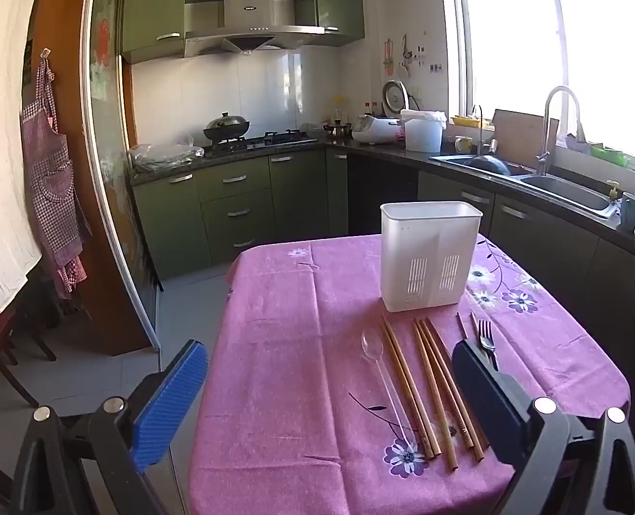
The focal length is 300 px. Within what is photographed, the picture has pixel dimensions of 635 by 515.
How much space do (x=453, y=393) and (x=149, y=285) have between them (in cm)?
174.5

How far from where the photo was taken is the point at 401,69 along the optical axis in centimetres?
171.9

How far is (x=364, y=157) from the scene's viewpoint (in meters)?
1.533

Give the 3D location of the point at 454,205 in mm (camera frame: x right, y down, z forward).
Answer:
(213, -83, 422)

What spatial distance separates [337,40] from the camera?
189.7 cm

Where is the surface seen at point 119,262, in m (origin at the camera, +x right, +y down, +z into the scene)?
(-0.864, 0.020, 1.084)

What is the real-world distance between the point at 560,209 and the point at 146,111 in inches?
96.02

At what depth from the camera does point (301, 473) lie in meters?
0.232

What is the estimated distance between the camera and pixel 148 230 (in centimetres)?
162.1

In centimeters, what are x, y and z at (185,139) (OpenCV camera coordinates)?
(-93.1, -82.7, 180.9)

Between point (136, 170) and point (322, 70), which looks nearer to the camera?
point (136, 170)

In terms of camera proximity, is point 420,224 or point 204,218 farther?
point 204,218

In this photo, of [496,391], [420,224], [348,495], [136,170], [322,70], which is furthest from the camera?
[322,70]

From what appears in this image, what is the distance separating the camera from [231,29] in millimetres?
1371

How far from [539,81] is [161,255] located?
244.1 centimetres

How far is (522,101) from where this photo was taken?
1154mm

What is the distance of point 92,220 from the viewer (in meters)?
0.981

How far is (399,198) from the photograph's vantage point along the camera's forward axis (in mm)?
1376

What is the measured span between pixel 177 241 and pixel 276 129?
1191mm

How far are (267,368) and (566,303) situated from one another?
89.8 centimetres

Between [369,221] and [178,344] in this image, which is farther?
[369,221]

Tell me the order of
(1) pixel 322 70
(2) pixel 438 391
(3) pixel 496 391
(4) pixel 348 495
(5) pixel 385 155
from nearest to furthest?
(3) pixel 496 391, (4) pixel 348 495, (2) pixel 438 391, (5) pixel 385 155, (1) pixel 322 70

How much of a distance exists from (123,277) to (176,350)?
18.52 inches
